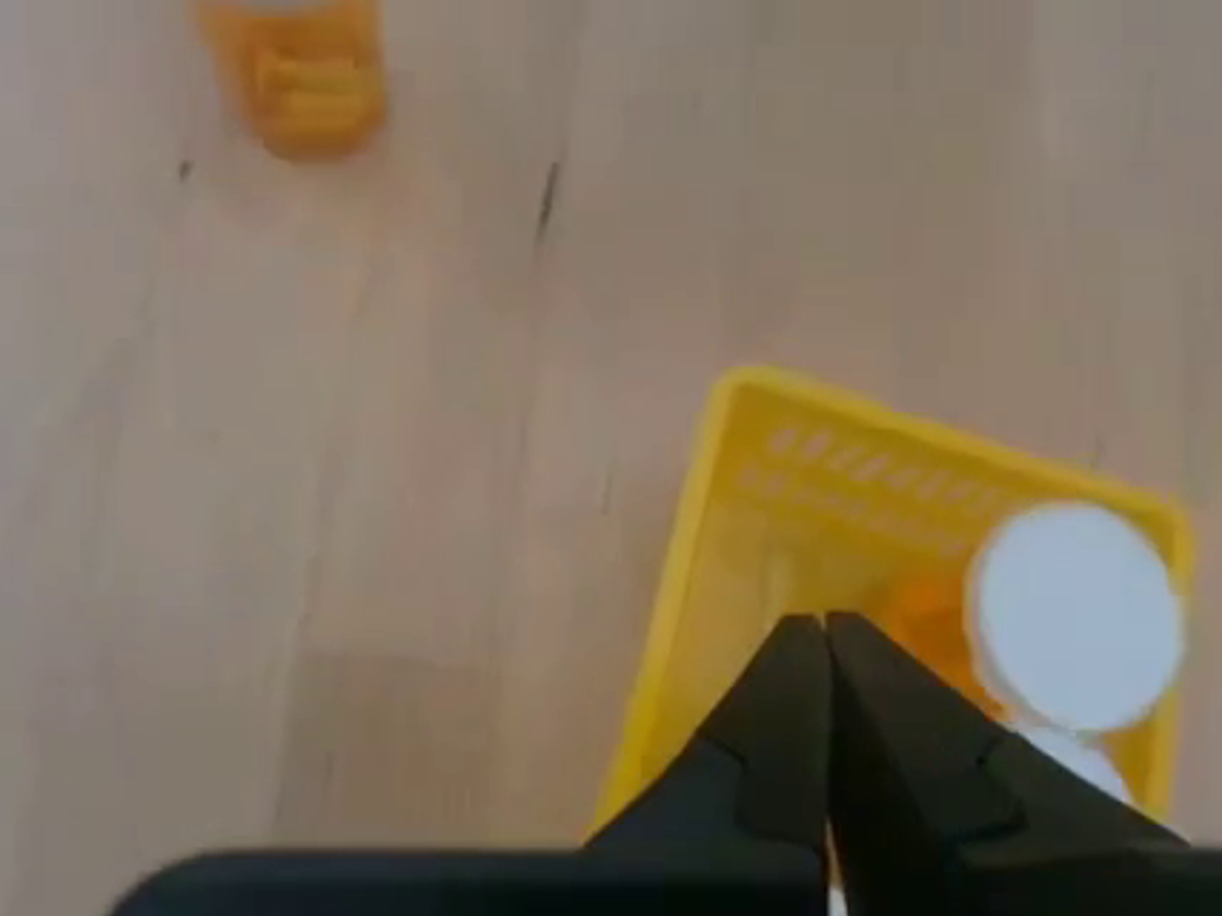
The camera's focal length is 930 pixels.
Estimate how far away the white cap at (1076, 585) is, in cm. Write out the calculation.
Actual span ≈ 4.4 cm
Edges: (1076, 505), (1076, 731)
Span in the image = 731 − 505 = 226 px
Depth = focal length × actual span / span in the image = 930 × 4.4 / 226 = 18.1 cm
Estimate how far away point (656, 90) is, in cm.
25.1
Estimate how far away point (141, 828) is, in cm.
19.2
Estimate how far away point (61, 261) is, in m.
0.207
